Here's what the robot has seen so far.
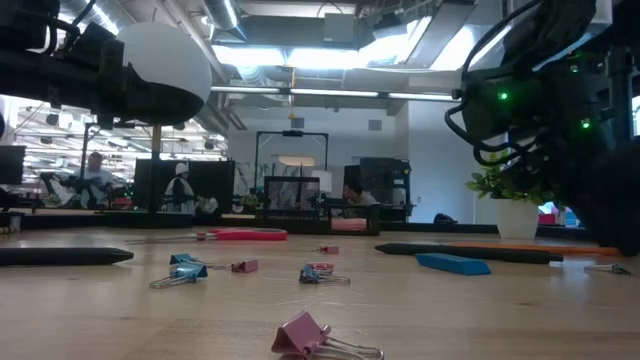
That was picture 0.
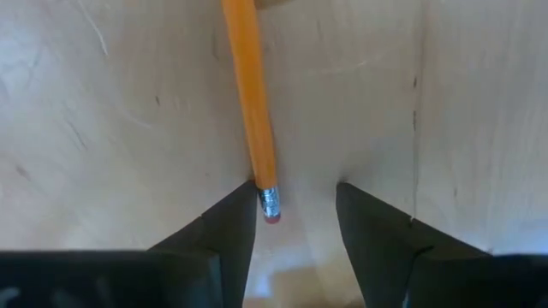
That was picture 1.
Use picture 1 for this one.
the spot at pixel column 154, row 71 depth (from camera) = 7.4 cm
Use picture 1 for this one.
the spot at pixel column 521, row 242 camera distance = 12.0 cm
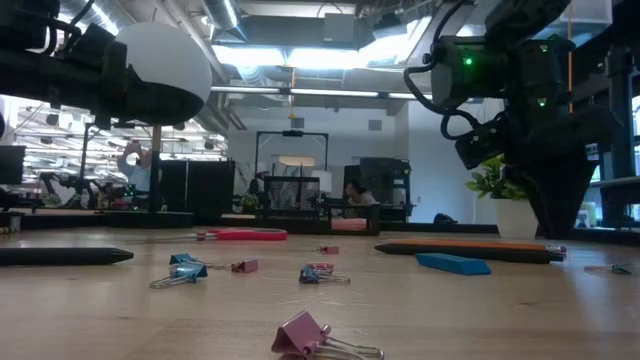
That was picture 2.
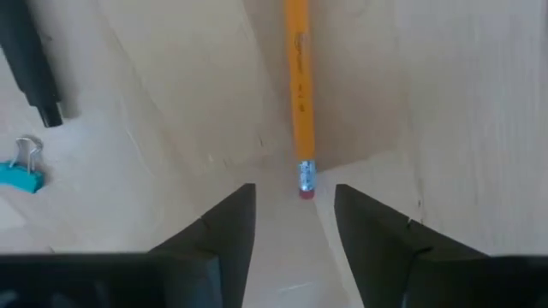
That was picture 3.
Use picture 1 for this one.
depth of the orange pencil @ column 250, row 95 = 7.4 cm
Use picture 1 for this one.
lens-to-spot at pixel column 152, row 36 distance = 6.9 cm
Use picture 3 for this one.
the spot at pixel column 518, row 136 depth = 10.7 cm
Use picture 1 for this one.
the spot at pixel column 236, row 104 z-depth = 7.8 cm
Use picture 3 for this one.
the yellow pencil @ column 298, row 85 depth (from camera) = 9.6 cm
